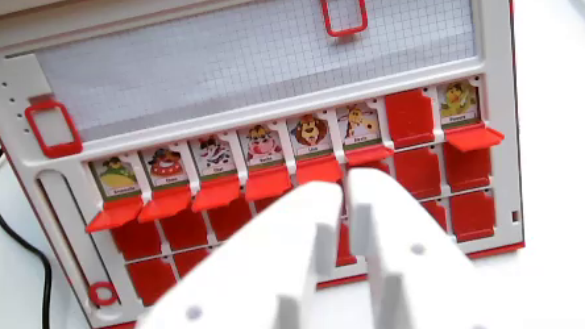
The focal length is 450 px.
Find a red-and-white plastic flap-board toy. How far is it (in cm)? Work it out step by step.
Position in the image: (157, 107)
Edge pixels: (3, 143), (512, 39)
Apparent span = sqrt((512 - 3)^2 + (143 - 39)^2) = 520 px
Physical span ≈ 30.2 cm
Depth = focal length * physical span / apparent span = 450 * 30.2 / 520 = 26.1 cm
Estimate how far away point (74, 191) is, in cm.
28.4
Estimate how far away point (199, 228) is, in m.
0.297
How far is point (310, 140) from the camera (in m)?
0.285
